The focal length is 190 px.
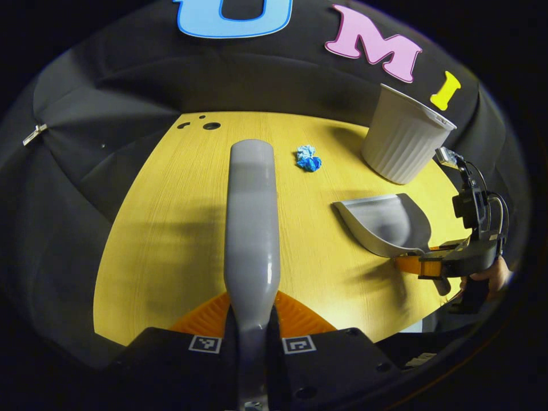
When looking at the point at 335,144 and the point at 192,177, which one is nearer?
the point at 192,177

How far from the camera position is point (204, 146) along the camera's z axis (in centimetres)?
40.6

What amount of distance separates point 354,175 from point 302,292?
1.058 feet

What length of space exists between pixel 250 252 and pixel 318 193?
0.271 m

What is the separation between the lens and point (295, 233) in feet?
0.928

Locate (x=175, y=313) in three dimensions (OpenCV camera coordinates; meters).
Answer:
(-0.123, 0.159, 0.172)

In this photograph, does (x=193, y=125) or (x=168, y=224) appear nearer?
(x=168, y=224)

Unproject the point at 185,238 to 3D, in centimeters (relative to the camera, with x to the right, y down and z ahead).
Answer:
(-13.3, 5.6, 24.7)

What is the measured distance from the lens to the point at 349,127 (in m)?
0.591

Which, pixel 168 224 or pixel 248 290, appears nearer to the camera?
pixel 248 290

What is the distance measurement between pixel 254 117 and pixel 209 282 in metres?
0.552

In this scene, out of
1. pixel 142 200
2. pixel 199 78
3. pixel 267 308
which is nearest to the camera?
pixel 267 308

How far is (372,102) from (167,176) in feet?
2.294

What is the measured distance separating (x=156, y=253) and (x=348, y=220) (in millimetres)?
316

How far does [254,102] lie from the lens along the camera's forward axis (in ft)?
1.671

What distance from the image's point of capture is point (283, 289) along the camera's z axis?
8.71 inches

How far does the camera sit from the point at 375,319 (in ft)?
0.638

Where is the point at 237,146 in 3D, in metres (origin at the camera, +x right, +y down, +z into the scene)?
(-0.028, -0.054, 0.137)

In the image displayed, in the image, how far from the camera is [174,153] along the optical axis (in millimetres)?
379

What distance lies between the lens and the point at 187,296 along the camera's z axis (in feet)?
0.628

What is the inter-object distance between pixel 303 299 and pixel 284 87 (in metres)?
0.611

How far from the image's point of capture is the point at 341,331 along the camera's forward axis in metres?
0.071

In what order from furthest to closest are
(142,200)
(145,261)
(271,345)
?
(142,200), (145,261), (271,345)
